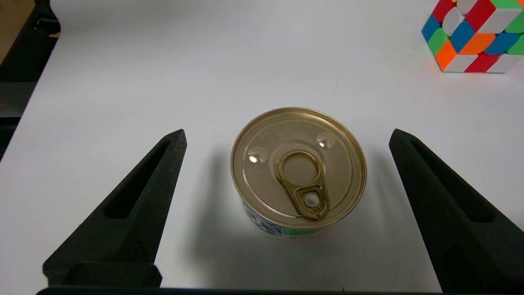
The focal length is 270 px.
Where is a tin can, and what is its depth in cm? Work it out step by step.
Position in the image: (299, 171)
Endpoints: (277, 109), (321, 229)
Span in the image = √((321 − 277)² + (229 − 109)²) = 128 px
Real span ≈ 6.7 cm
Distance from the camera = focal length × real span / span in the image = 270 × 6.7 / 128 = 14.1 cm
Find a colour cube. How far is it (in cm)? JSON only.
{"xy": [473, 28], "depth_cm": 19.3}
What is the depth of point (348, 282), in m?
0.151
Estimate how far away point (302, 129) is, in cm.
14.4
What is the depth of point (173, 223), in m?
0.155
